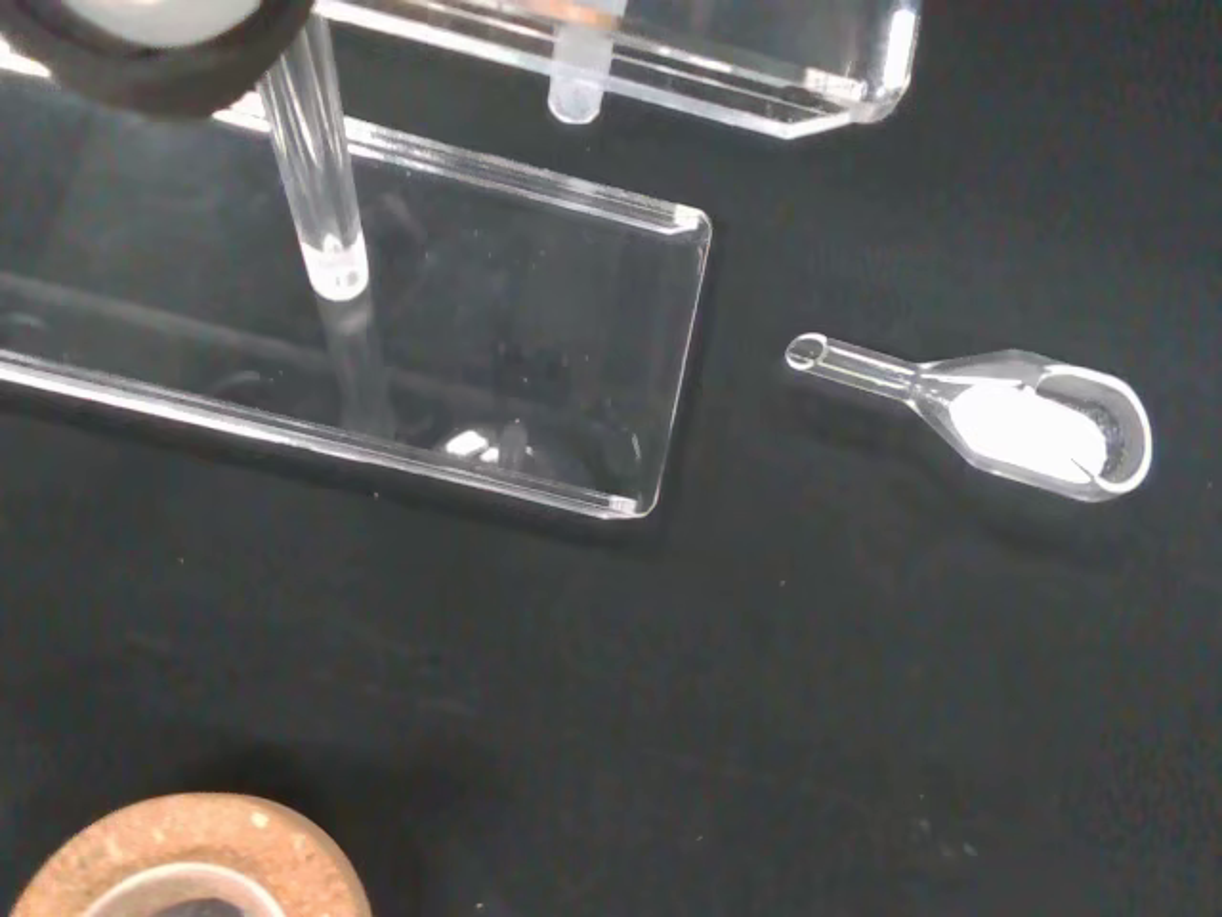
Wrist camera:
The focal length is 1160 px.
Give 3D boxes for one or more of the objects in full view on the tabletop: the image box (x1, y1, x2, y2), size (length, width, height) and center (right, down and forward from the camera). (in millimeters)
glass weighing funnel: [787, 334, 1153, 502], [101, 32, 23], [102, -14, 329] mm

